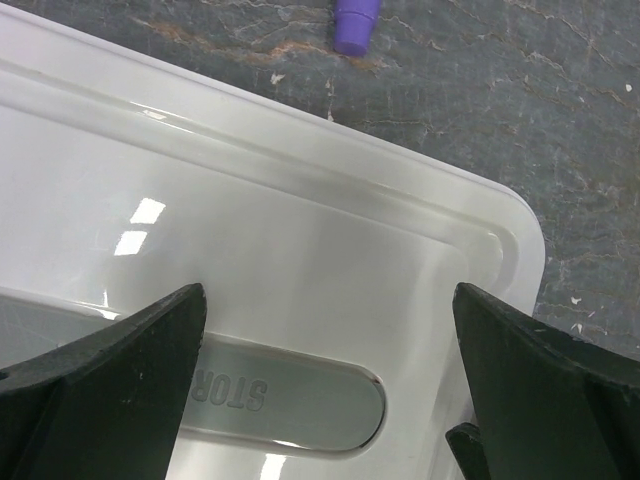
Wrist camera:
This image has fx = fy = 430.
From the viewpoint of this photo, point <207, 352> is 0.154 m away.
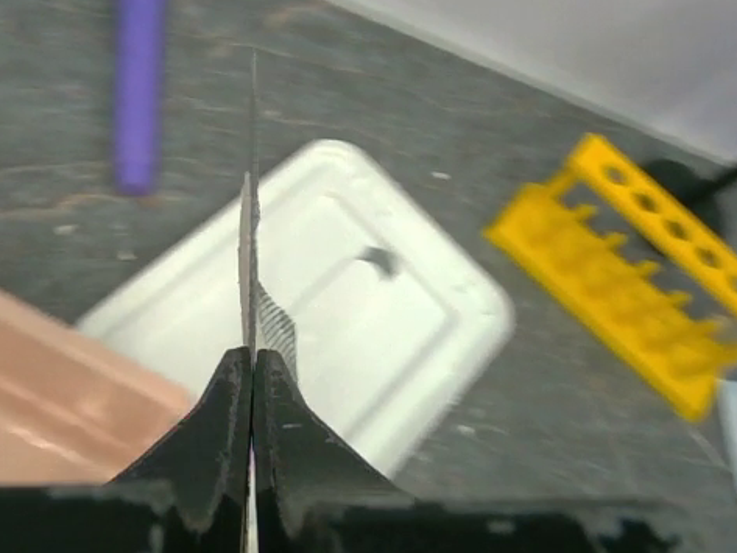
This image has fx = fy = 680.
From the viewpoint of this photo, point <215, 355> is 0.464 m away.
